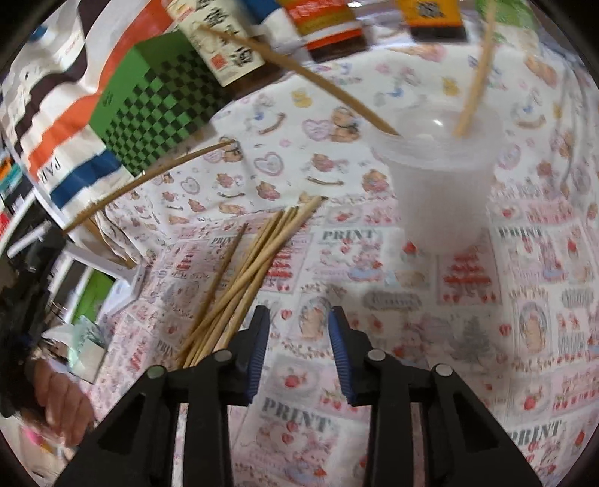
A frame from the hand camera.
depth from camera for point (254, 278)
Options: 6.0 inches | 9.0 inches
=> 9.0 inches
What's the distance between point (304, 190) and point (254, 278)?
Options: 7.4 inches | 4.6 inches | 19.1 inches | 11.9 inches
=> 4.6 inches
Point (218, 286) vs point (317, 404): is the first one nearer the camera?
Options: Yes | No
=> No
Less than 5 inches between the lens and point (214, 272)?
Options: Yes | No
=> No
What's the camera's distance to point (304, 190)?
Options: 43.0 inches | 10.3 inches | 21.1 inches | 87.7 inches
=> 10.3 inches
